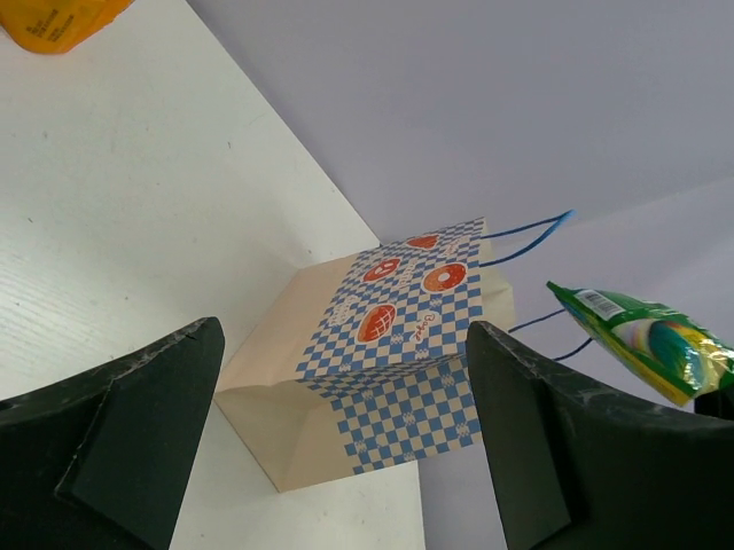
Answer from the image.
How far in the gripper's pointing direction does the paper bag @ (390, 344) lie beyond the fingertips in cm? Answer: Approximately 12.7 centimeters
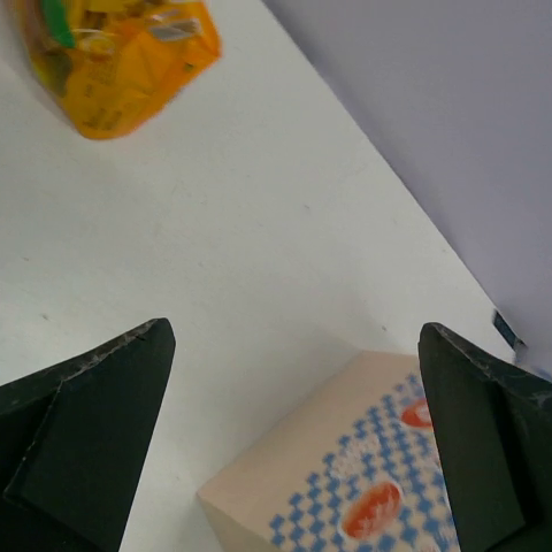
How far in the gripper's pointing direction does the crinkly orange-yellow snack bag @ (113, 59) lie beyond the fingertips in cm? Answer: Approximately 24.2 centimeters
